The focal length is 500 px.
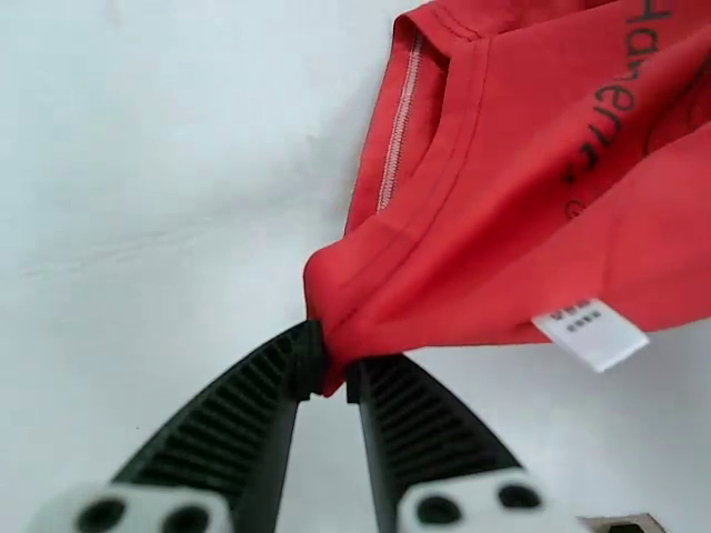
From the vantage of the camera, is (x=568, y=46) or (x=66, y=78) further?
(x=66, y=78)

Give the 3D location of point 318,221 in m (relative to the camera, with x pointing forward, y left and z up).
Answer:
(0.301, 0.022, 0.027)

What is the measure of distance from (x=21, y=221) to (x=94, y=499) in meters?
0.341

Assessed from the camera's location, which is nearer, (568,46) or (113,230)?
(568,46)

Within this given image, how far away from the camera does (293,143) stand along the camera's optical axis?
0.991ft

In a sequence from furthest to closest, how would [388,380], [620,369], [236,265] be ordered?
[236,265] → [620,369] → [388,380]

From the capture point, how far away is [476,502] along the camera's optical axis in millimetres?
74

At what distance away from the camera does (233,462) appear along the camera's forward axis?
3.38 inches

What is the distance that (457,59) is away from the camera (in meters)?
0.255

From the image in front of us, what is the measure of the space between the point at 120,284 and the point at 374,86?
0.207 metres

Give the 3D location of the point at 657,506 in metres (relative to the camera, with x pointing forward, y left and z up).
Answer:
(0.264, -0.159, -0.127)

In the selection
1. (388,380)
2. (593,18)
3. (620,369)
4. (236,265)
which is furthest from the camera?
(236,265)

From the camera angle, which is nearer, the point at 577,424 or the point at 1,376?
the point at 577,424

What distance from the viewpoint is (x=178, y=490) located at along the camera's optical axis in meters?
0.077

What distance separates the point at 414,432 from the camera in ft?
0.308

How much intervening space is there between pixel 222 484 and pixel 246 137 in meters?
0.258

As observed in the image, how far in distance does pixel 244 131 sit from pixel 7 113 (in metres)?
0.180

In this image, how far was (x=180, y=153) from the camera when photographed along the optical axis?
0.318 meters

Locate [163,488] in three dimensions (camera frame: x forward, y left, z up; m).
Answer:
(0.078, 0.030, -0.034)

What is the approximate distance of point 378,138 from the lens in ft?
0.885

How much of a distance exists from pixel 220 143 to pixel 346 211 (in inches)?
3.58

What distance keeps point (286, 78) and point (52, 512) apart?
27.4 cm

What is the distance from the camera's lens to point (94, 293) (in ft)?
1.103
